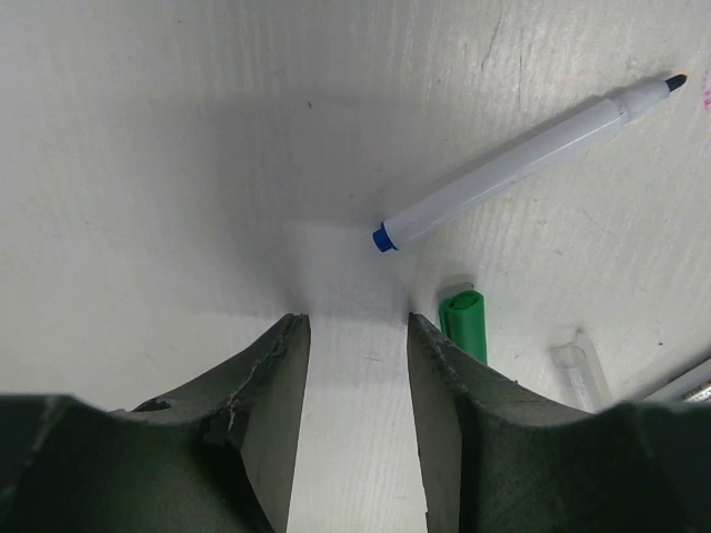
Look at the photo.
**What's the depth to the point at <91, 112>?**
123 mm

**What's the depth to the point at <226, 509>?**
68 mm

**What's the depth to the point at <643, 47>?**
106 mm

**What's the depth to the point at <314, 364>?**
164 mm

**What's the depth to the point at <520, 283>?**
141 mm

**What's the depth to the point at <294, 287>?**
148 mm

